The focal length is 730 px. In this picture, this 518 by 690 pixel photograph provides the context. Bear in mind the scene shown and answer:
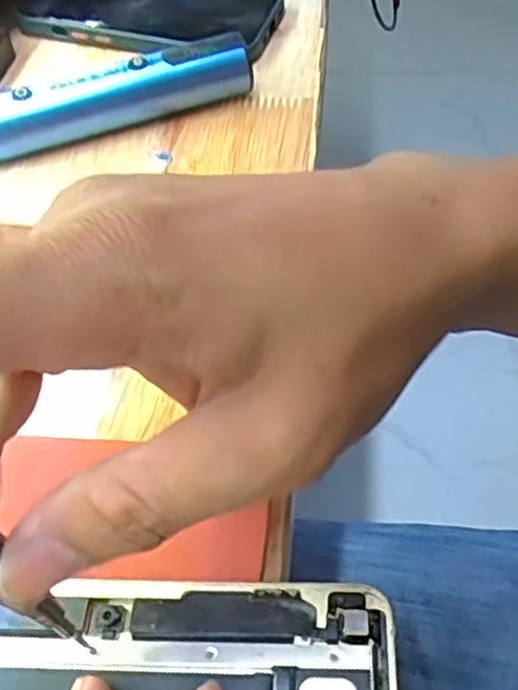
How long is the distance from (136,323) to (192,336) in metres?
0.011

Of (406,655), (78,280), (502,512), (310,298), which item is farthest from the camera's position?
(502,512)

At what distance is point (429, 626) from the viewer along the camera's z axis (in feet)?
1.277

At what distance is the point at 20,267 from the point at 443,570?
358 mm

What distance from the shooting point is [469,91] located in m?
1.516

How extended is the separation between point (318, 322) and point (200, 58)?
0.270 meters

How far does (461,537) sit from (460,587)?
0.040 m

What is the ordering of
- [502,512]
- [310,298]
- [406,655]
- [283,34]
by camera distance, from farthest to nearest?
[502,512] > [283,34] > [406,655] > [310,298]

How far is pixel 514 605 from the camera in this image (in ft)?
1.245

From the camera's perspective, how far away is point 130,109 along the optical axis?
0.364 meters

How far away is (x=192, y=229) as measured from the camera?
0.131 meters

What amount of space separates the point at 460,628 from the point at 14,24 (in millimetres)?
425

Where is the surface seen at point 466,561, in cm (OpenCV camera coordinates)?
(12.0, 12.5, 41.1)

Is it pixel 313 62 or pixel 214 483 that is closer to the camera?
pixel 214 483

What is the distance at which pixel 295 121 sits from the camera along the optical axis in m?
0.380

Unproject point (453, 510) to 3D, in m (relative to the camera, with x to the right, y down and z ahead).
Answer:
(0.277, 0.236, 1.014)

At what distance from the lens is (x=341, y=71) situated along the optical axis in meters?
1.724

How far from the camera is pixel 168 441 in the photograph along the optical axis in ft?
0.470

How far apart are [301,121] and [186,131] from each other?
2.34 inches

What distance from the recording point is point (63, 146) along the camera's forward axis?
36.6 cm

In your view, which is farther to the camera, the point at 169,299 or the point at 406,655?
the point at 406,655

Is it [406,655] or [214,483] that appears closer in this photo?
[214,483]

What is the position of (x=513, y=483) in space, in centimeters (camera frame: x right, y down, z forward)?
(35.5, 19.4, 99.3)
